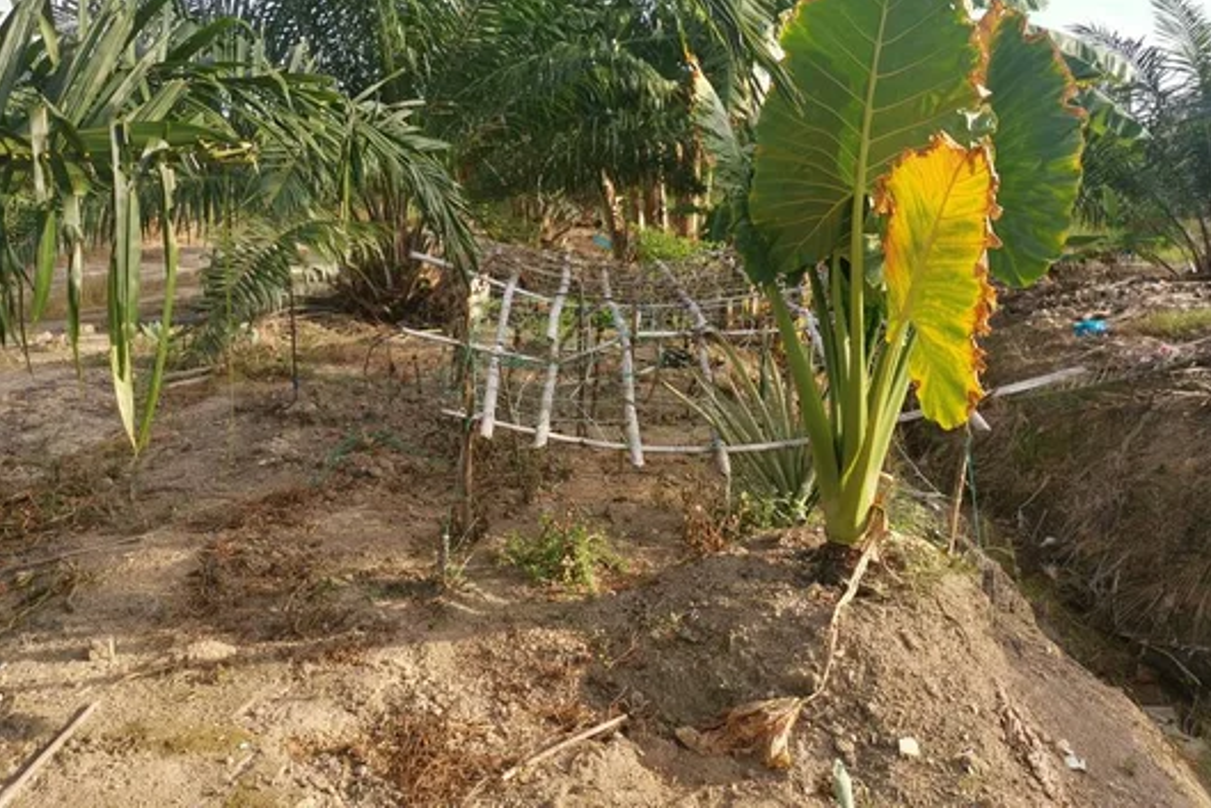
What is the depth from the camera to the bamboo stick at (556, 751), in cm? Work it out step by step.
Opposite edges: (499, 777), (628, 715)
Actual span parallel to the image plane ≈ 36.2 cm
Span in the image = sqrt((628 - 499)^2 + (777 - 715)^2) = 143 px
Focal length ≈ 1000 px
Distance from the camera = focal length * actual span / span in the image = 1000 * 36.2 / 143 = 253.1 cm
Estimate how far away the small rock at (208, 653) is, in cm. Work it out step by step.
Opposite edges: (180, 653), (238, 649)
Actual span parallel to the image plane ≈ 16.2 cm
Span in the image = sqrt((238 - 180)^2 + (653 - 649)^2) = 58 px
Distance from the camera = focal length * actual span / span in the image = 1000 * 16.2 / 58 = 279.3 cm
